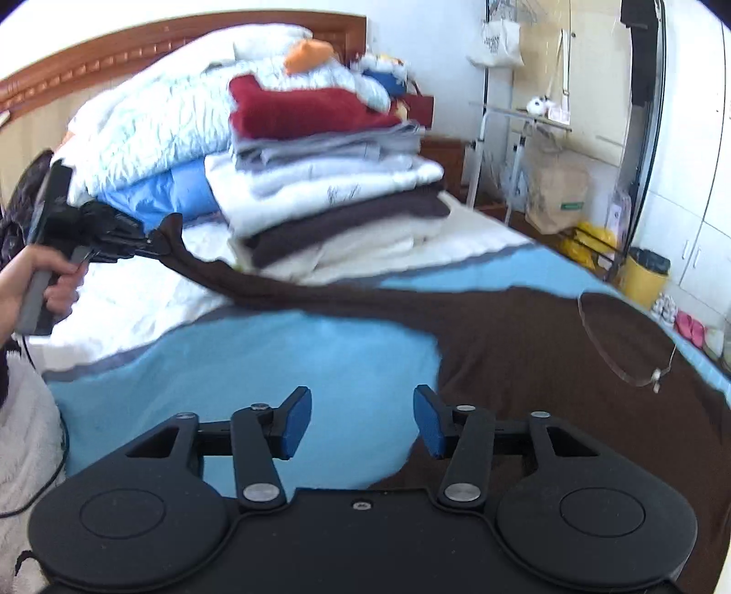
Of the yellow bin at (643,273) and the pillows at (150,124), the shallower in depth is the pillows.
The pillows at (150,124) and pixel (363,355) are 0.653 m apart.
In this image, the depth of the large brown garment at (571,346) is roughly 0.368 m.
Pixel (244,420) has a depth from the camera of 0.088 m.
A string stretched from the large brown garment at (571,346) to the yellow bin at (643,273) would measure 1.155 m.
Pixel (347,320) is at a depth of 0.414 m.
The estimated depth of pixel (428,319) from the camera is 0.409 m.
